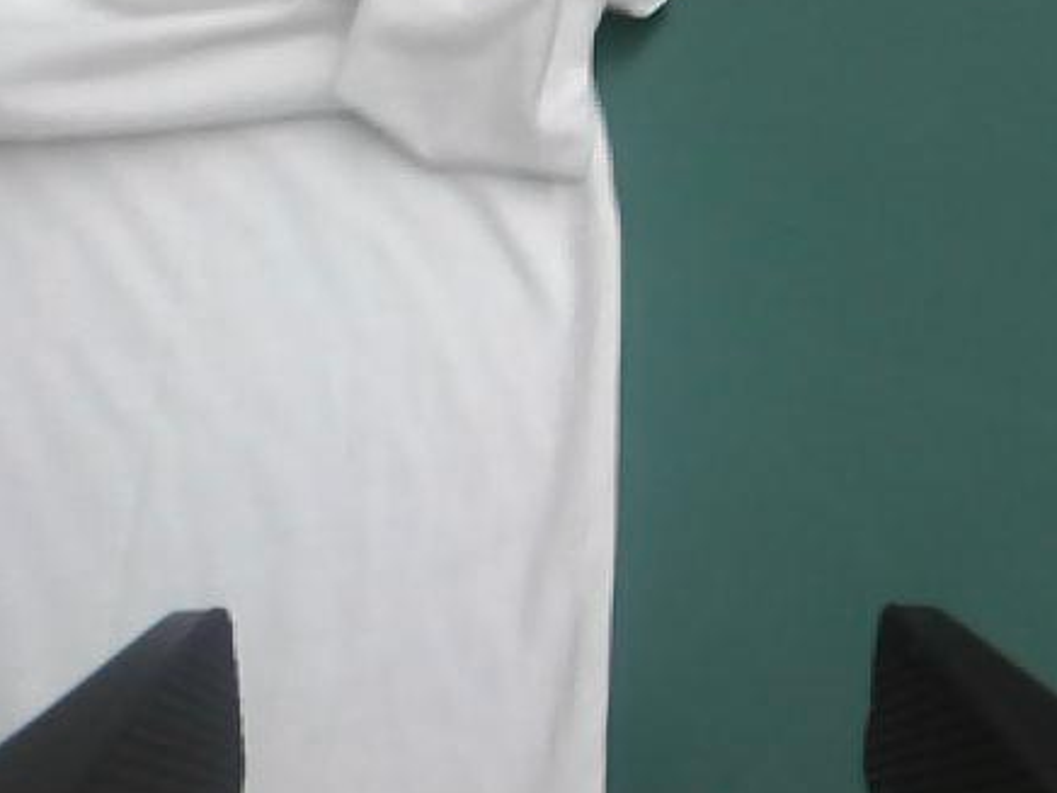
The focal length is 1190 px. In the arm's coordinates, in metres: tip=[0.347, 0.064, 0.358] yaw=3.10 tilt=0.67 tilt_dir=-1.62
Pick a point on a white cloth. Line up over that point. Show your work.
White cloth: at (187, 217)
Where the gripper would land: (521, 736)
Offset right in the image: about -0.122 m
Offset up in the image: about 0.175 m
Image right, in the arm's axes = (cos(yaw), sin(yaw)) = (cos(3.10), sin(3.10)) = (-0.999, 0.042)
Image up, in the arm's axes = (-sin(yaw), cos(yaw)) = (-0.042, -0.999)
Move = offset right * image right + offset up * image up = -0.122 * (-0.999, 0.042) + 0.175 * (-0.042, -0.999) = (0.115, -0.180) m
New position = tip + move = (0.347, 0.064) + (0.115, -0.180) = (0.462, -0.116) m
Length of the move = sqrt(0.115^2 + (-0.180)^2) = 0.214 m
Already lined up (within 0.02 m)? 0.214 >= 0.02, so no
